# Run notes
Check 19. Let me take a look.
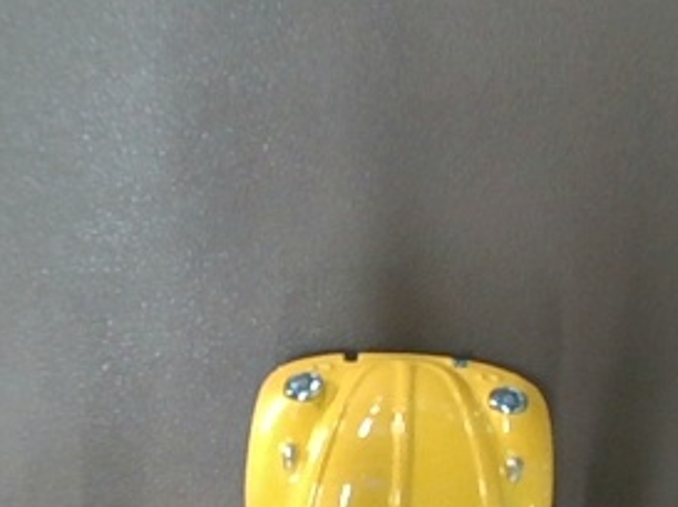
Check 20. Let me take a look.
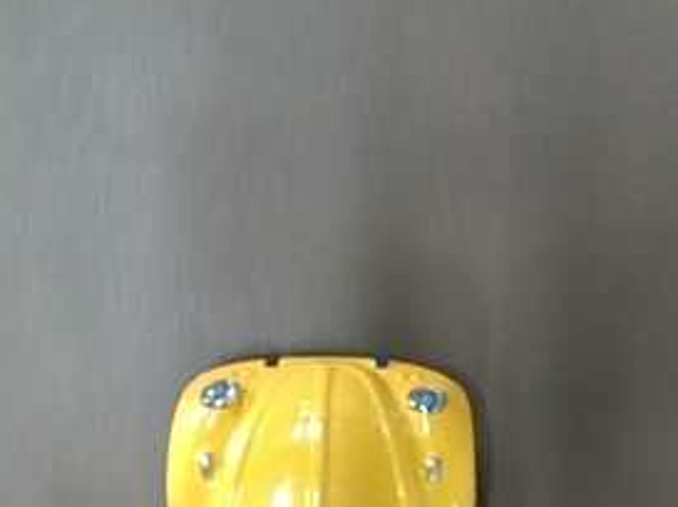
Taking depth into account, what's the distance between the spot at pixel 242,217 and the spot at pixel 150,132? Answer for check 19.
1.9 cm.

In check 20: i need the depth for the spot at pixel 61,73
15.7 cm.

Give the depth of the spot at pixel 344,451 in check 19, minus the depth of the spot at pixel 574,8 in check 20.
-2.3 cm.

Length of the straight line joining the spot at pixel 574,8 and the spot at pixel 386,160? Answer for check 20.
3.8 cm.

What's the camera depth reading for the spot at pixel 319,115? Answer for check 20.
15.5 cm.

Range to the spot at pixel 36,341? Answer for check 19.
15.6 cm.

